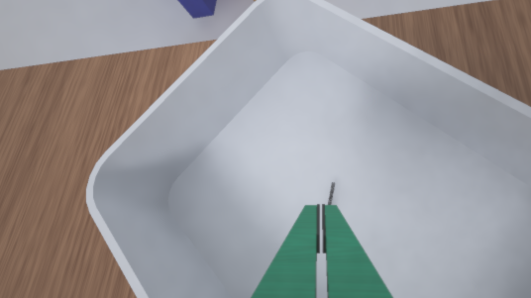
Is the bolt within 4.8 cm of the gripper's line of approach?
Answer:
yes
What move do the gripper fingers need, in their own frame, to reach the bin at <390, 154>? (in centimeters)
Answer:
5.0 cm to the right, then 0.2 cm up, then 7.1 cm forward
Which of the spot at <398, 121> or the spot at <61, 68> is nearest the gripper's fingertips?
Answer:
the spot at <398, 121>
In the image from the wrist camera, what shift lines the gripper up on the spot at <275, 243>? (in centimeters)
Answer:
3.1 cm to the left, then 5.7 cm down
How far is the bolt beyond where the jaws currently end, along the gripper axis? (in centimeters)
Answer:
about 5.9 cm
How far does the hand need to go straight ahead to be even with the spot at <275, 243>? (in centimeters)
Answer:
about 4.8 cm
